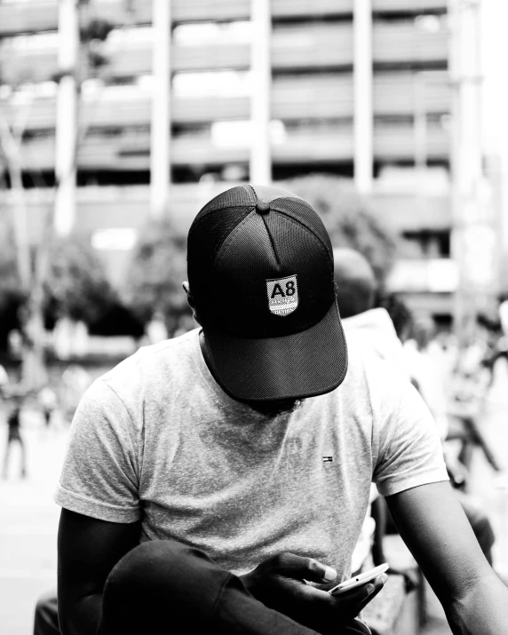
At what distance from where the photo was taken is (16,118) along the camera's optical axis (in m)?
43.4

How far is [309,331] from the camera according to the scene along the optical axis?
174 cm

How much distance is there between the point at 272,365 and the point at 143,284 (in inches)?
1446

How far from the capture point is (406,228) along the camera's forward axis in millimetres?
46469

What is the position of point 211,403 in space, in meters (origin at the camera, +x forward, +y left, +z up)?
(1.83, 0.09, -0.19)

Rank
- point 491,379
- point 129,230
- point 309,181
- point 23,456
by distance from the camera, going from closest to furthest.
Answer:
point 23,456
point 491,379
point 309,181
point 129,230

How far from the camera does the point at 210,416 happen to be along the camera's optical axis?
1.81 m

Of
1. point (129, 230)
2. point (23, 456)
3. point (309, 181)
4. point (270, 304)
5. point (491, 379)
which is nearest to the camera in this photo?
point (270, 304)

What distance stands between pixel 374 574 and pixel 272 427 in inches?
16.0

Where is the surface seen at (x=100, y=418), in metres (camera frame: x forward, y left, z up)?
(1.78, 0.33, -0.22)

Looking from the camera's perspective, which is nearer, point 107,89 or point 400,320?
point 400,320

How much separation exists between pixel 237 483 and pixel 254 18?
160 feet

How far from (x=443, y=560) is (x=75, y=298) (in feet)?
125

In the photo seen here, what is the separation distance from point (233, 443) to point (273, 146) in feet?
151

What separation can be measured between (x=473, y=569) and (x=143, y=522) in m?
0.72

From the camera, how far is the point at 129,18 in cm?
1897

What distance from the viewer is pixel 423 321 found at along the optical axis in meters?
11.7

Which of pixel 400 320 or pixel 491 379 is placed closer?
pixel 400 320

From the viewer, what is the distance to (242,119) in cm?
4681

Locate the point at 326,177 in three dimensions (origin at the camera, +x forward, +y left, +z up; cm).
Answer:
(4566, -397, 770)

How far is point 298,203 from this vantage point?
5.80ft

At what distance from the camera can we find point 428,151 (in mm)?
45969

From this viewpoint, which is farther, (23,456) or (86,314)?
(86,314)
